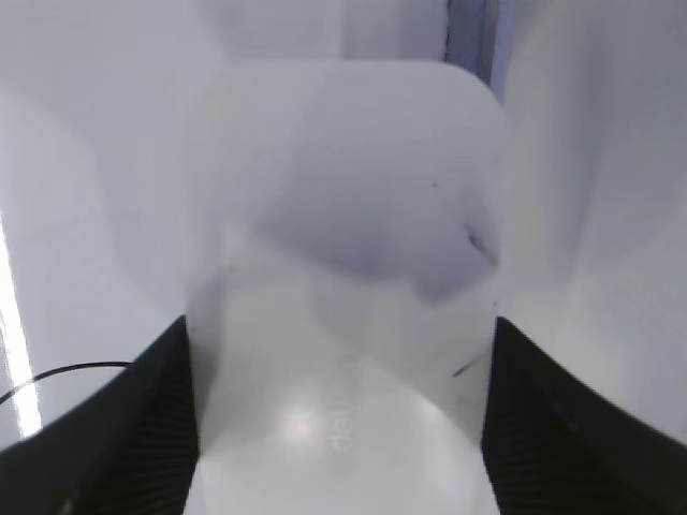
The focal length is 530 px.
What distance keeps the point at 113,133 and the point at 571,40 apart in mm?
142

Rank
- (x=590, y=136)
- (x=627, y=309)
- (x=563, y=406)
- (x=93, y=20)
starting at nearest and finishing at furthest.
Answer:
(x=563, y=406) < (x=93, y=20) < (x=590, y=136) < (x=627, y=309)

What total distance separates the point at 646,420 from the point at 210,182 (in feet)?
0.688

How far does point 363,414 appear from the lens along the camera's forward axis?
0.107 metres

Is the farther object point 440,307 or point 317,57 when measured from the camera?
point 317,57

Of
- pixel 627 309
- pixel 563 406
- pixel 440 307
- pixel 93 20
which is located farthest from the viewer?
pixel 627 309

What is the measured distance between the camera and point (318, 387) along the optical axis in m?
0.106

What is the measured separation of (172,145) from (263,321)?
0.270 ft

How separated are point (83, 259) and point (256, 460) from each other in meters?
0.099

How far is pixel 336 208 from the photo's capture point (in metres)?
0.097

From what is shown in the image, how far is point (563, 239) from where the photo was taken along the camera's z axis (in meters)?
0.186

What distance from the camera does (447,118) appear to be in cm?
9.3

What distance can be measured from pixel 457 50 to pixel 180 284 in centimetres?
11.5

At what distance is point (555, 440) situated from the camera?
8.1cm

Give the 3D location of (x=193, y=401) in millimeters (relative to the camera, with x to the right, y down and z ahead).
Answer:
(-31, 33, 108)

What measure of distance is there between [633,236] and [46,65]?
19.7 centimetres

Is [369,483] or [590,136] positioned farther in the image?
[590,136]

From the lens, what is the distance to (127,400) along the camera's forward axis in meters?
0.082

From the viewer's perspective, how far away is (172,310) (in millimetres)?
180

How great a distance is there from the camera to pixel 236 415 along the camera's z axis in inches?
4.26

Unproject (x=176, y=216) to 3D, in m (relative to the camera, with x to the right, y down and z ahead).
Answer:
(-0.054, -0.007, 0.169)

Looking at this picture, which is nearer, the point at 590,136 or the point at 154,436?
the point at 154,436

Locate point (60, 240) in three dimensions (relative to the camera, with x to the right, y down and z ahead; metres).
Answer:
(-0.091, 0.001, 0.170)
